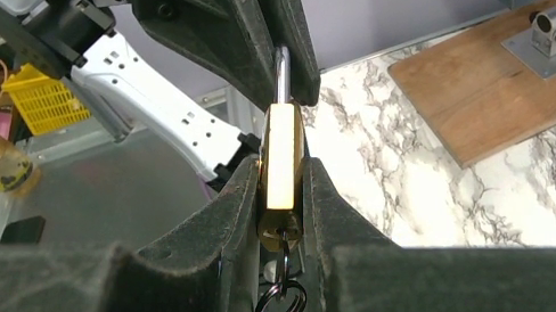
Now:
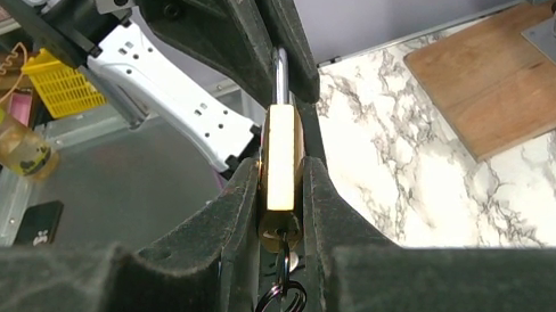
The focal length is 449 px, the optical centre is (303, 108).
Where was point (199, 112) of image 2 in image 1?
[187, 121]
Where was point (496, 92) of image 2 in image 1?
[478, 100]
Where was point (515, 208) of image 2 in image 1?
[500, 213]
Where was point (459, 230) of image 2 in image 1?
[446, 236]
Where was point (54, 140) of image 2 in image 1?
[35, 155]
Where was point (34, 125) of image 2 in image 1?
[15, 141]
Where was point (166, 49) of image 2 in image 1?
[154, 57]
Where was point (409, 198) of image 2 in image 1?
[396, 205]
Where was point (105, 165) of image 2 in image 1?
[89, 179]
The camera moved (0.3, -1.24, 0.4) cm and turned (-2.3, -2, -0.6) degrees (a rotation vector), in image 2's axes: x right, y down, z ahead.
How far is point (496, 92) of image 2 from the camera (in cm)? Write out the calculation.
Same point in image 1: (478, 100)
Lens distortion: small
Corrected for the turn = (478, 100) rotated by (2.3, 2, 0.6) degrees = (497, 84)
Disparity in y = 84 - 92 = -8 px, too small to triangulate
Depth by eye ≈ 63.0 cm
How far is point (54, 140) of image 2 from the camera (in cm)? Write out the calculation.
Same point in image 1: (35, 155)
Lens distortion: small
Corrected for the turn = (35, 155) rotated by (2.3, 2, 0.6) degrees = (56, 133)
Disparity in y = 133 - 140 = -7 px, too small to triangulate
Depth by eye ≈ 85.8 cm
